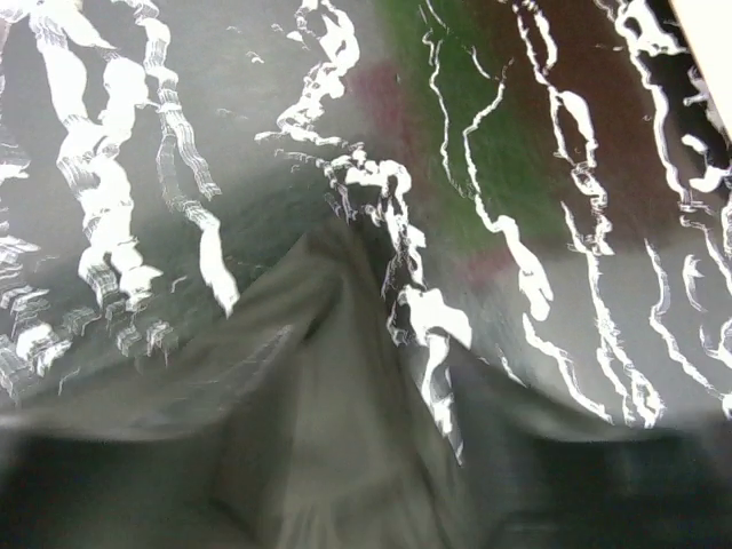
- sensor-to-point <391, 84> distance: 22.3 centimetres.
- estimated 3D distance, point <524, 128> to point <174, 376>: 21.1 centimetres.
- estimated depth of point <271, 284>: 21.4 centimetres.
- distance between point <391, 84> and point <230, 240>: 11.1 centimetres.
- point <34, 293> depth (from camera): 21.2 centimetres.
- lens-to-point <174, 376> distance: 21.0 centimetres.
